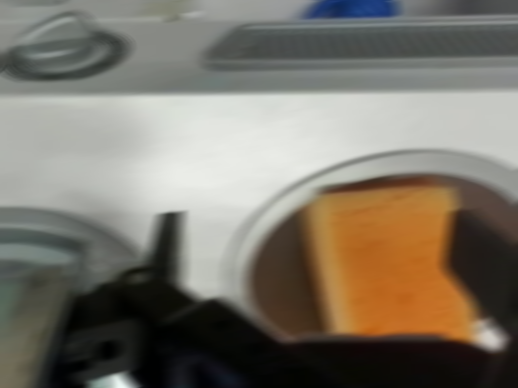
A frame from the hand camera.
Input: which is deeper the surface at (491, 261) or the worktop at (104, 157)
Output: The worktop at (104, 157) lies farther out.
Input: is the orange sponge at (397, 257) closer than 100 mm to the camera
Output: no
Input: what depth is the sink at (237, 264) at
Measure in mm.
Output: The camera is 249 mm from the sink at (237, 264).
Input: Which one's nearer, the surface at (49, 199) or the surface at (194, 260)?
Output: The surface at (49, 199) is in front.
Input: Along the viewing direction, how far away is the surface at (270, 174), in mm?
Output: 217 mm, roughly.
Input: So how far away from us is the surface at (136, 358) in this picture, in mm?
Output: That's 105 mm.
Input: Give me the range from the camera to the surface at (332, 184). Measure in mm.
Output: I'd say 221 mm.
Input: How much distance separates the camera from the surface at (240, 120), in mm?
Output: Its depth is about 199 mm.
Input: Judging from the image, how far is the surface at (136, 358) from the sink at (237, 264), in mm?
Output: Around 145 mm, point to point.
